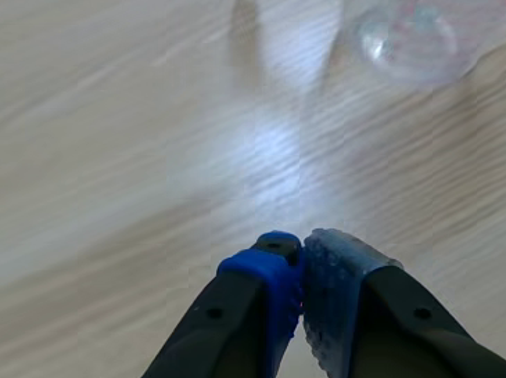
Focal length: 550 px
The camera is 23 centimetres above the tabletop.
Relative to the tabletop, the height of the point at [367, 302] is 14 centimetres.
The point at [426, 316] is 15 centimetres above the tabletop.
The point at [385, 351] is 14 centimetres above the tabletop.
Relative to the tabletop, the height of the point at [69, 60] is 0 centimetres.
